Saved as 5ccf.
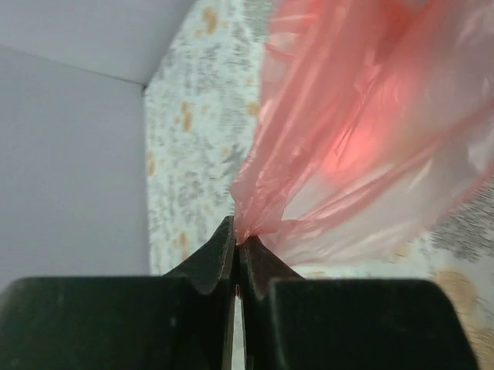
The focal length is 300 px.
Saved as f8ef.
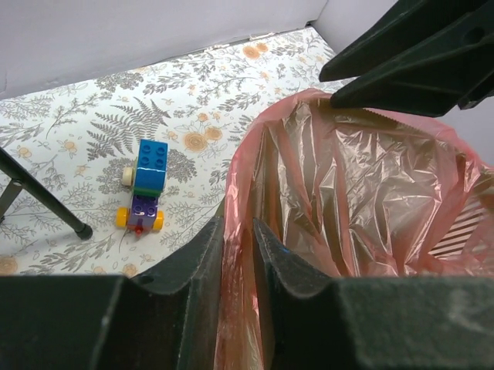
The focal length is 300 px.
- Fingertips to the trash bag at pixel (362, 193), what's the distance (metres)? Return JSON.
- {"estimate_m": 0.10}
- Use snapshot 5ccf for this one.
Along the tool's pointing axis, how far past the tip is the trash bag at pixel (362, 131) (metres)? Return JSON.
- {"estimate_m": 0.11}
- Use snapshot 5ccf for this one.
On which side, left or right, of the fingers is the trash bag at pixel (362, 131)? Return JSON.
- {"estimate": "right"}
